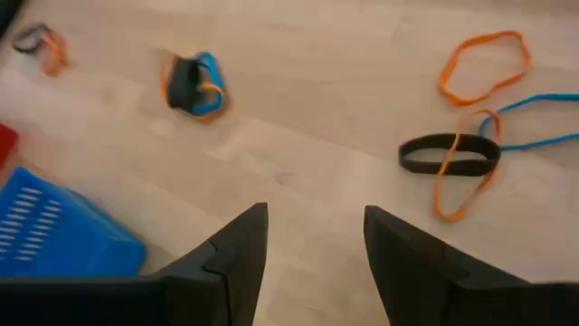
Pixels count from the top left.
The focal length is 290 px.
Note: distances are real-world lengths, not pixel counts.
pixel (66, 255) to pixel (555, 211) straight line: 41.3 cm
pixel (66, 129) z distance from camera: 36.1 cm
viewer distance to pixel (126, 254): 24.2 cm
